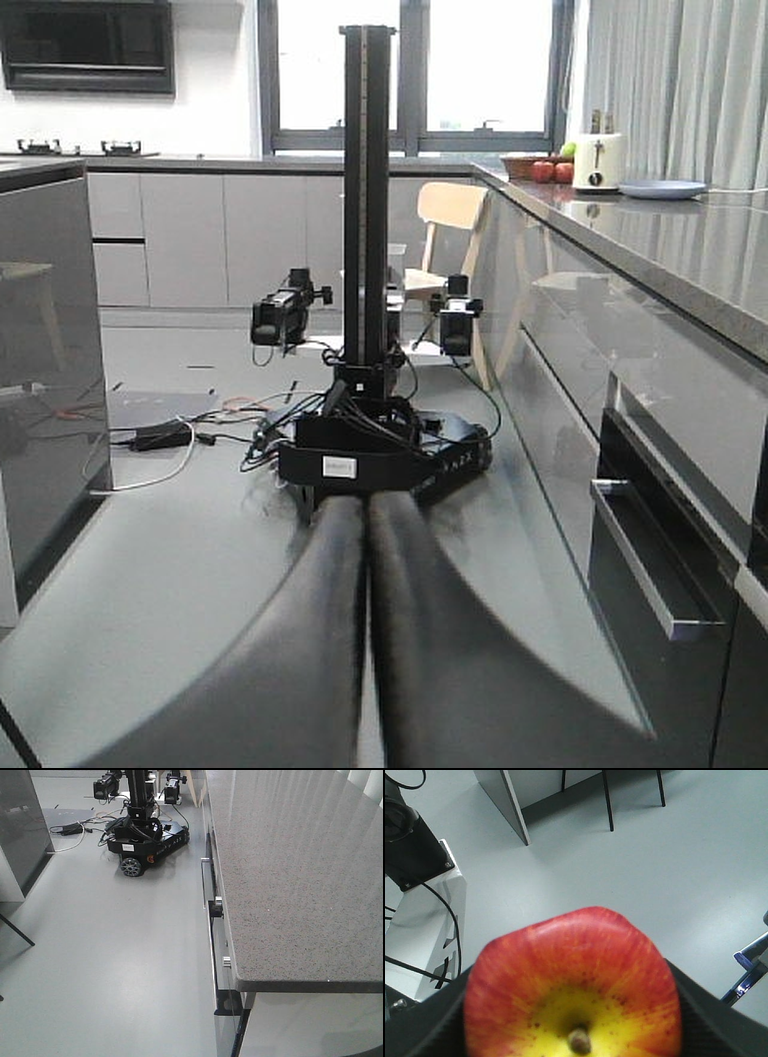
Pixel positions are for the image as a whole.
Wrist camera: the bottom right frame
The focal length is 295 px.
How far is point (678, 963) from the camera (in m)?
1.17
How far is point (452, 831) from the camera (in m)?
1.81
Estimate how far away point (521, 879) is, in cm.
153.0
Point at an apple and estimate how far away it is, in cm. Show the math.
Pixel: (573, 968)
Edge pixels: (468, 981), (674, 981)
Size in the image = 674 - 468 = 206 px
Real size: about 6.3 cm
Depth = focal length * real size / size in the image = 295 * 6.3 / 206 = 9.0 cm
